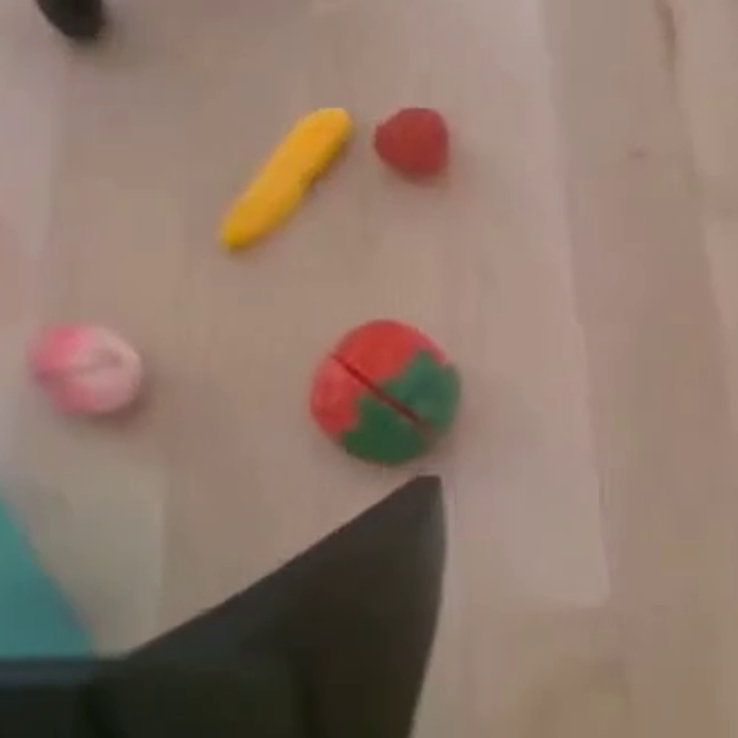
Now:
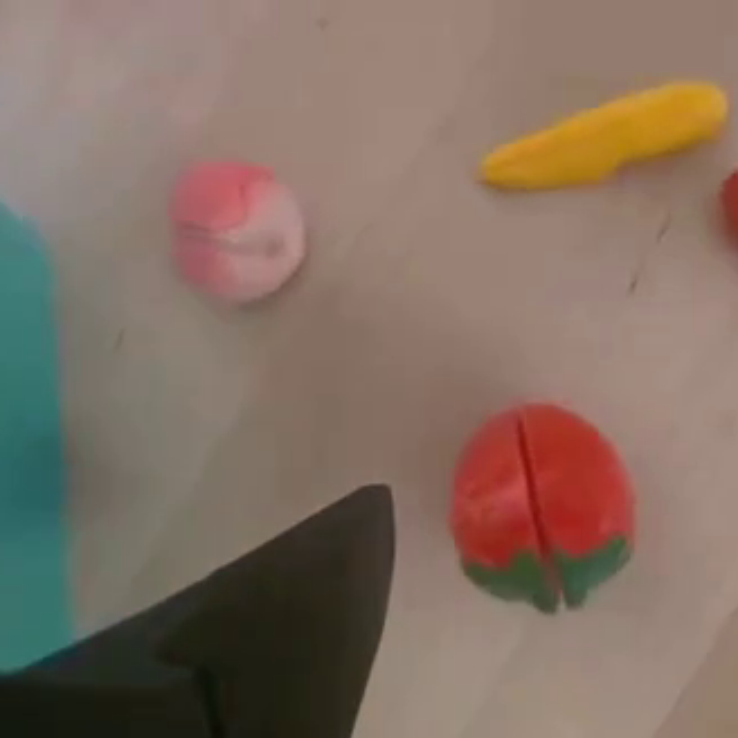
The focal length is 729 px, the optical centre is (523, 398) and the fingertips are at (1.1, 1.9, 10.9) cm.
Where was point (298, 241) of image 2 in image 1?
[131, 353]
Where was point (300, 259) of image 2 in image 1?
[141, 364]
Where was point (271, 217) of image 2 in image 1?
[99, 341]
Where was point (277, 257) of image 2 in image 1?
[122, 365]
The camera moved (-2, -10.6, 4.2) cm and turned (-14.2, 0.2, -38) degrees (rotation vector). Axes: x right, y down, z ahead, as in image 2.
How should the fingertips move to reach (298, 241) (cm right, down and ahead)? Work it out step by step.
Same point in image 1: (131, 353)
Lens distortion: small
With the camera's turn undone = (131, 353) rotated by (14.2, -0.2, 38) degrees = (274, -84)
Parallax in y = -84 - 241 = -325 px
Pixels from centre = -84 - 398 = -482 px
Depth = (focal length * move down - pixels from centre * move ahead) / parallax = (729 * (-10.6) - (-482) * 4.2) / (-325) = (-7727.4 - (-2024.4)) / (-325) = -5703 / (-325) = 17.5 cm
Right of the camera = (x - centre x) * depth / focal length = (298 - 523) * 17.5 / 729 = -5.4 cm
Down from the camera = (y - centre y) * depth / focal length = (241 - 398) * 17.5 / 729 = -3.8 cm
From the fingertips = (right, down, depth) - fingertips = (-5.4, -3.8, 17.5) - (1.1, 1.9, 10.9) = (-6.5, -5.7, 6.6) cm
Between the fingers? no
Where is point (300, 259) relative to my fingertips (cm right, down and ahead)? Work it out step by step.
Same point in image 1: (141, 364)
Lens distortion: small
With the camera's turn undone = (141, 364) rotated by (14.2, -0.2, 38) degrees = (277, -66)
Parallax in y = -66 - 259 = -325 px
Pixels from centre = -66 - 398 = -464 px
Depth = (focal length * move down - pixels from centre * move ahead) / parallax = (729 * (-10.6) - (-464) * 4.2) / (-325) = (-7727.4 - (-1948.8)) / (-325) = -5778.6 / (-325) = 17.8 cm
Right of the camera = (x - centre x) * depth / focal length = (300 - 523) * 17.8 / 729 = -5.4 cm
Down from the camera = (y - centre y) * depth / focal length = (259 - 398) * 17.8 / 729 = -3.4 cm
From the fingertips = (right, down, depth) - fingertips = (-5.4, -3.4, 17.8) - (1.1, 1.9, 10.9) = (-6.5, -5.3, 6.9) cm
Between the fingers? no
